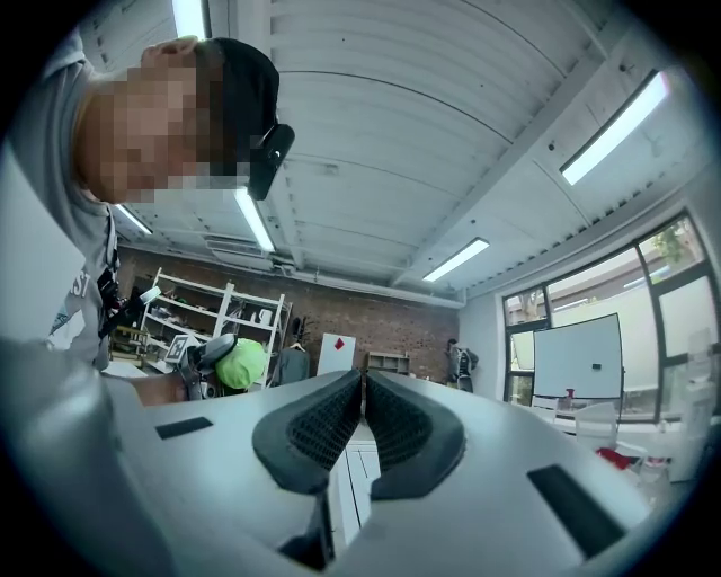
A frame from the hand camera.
- the point at 223,285 depth: 10.2 ft.
- depth of the point at 254,299: 8.4 ft.
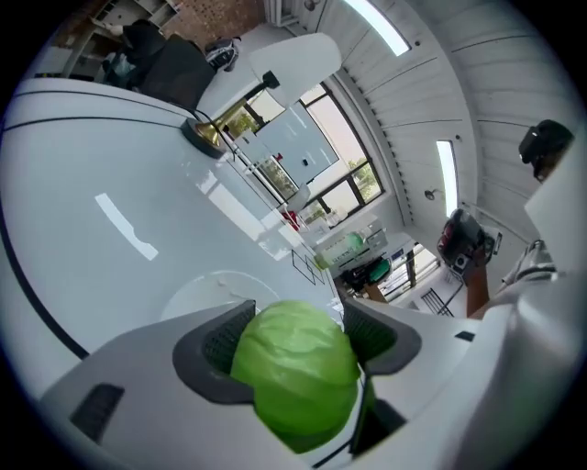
- the point at 216,178 depth: 0.8 ft.
- depth of the point at 331,200: 10.3 ft.
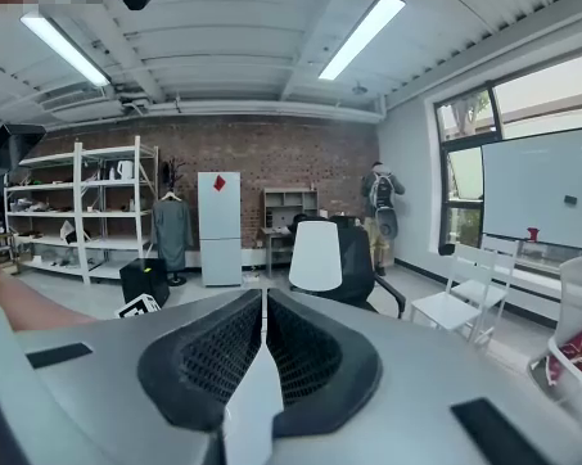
- the point at 165,184 depth: 7.4 ft.
- depth of the point at 229,204: 7.6 ft.
